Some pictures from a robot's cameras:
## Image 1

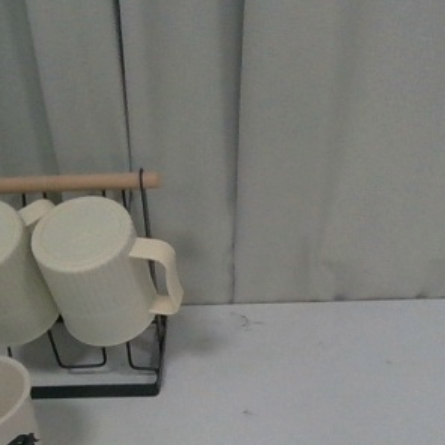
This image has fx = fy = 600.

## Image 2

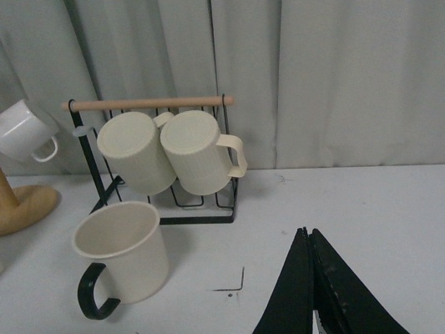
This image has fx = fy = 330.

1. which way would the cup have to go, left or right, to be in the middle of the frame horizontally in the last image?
Right.
